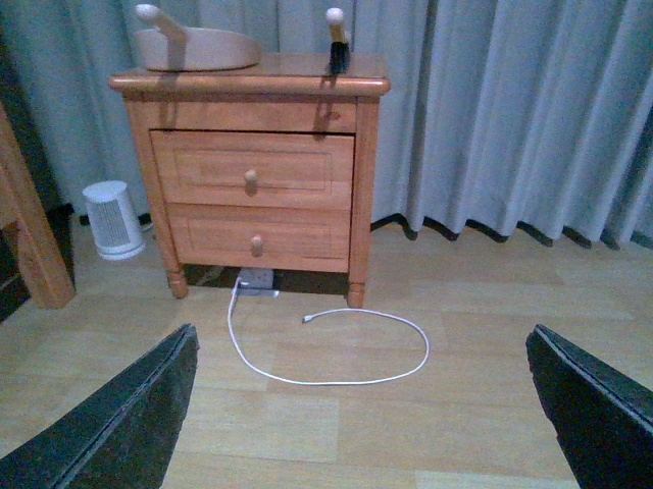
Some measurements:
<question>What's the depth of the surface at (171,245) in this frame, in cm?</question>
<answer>88.2 centimeters or so.</answer>
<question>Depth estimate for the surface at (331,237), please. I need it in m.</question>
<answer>Depth: 0.838 meters.</answer>
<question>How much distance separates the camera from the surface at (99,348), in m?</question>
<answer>About 0.842 meters from the camera.</answer>
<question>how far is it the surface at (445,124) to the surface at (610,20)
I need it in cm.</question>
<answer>About 38.7 centimeters.</answer>
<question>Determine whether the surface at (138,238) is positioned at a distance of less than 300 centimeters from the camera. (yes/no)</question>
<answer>Yes</answer>
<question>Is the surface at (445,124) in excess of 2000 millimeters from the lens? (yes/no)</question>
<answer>No</answer>
